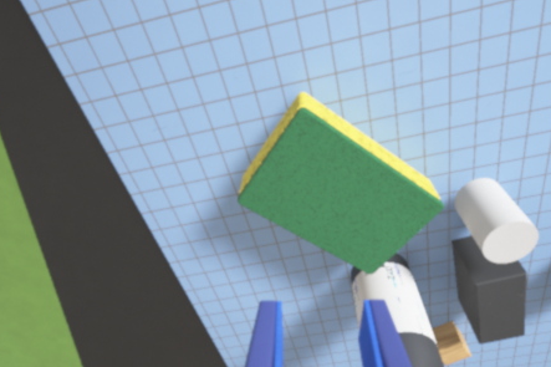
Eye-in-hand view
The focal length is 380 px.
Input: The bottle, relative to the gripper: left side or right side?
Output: That's right.
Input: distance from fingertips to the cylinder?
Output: Roughly 15.0cm.
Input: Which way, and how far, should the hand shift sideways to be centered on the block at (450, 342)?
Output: For the block at (450, 342): 13.0cm to the right.
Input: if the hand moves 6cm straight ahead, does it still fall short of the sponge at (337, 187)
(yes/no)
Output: Yes.
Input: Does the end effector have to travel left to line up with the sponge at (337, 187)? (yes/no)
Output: No.
